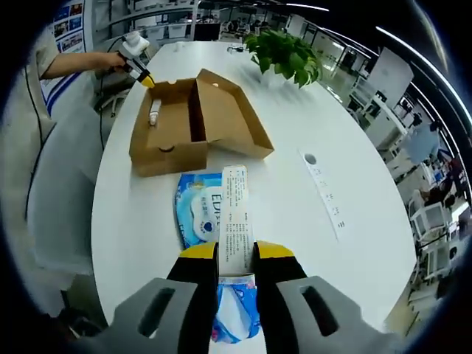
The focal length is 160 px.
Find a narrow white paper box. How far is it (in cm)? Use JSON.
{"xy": [237, 240], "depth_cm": 11.3}
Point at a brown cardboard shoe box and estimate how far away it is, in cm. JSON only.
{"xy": [205, 110], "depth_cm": 32.9}
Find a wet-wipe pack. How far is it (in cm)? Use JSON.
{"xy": [199, 195], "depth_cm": 26.4}
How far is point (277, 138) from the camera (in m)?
0.447
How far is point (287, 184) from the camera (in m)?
0.364
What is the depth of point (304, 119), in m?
0.543
